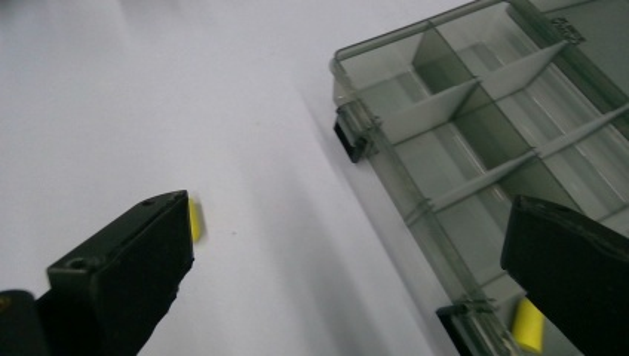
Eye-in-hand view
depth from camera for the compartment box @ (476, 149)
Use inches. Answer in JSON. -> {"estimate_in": 7.8}
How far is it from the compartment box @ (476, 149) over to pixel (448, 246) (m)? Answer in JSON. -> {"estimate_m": 0.084}
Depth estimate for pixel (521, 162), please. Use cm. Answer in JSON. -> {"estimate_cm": 16.3}
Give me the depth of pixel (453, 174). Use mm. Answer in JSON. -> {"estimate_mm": 197}
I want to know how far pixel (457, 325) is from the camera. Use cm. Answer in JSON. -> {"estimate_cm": 14.7}
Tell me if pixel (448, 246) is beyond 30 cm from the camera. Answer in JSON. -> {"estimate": false}
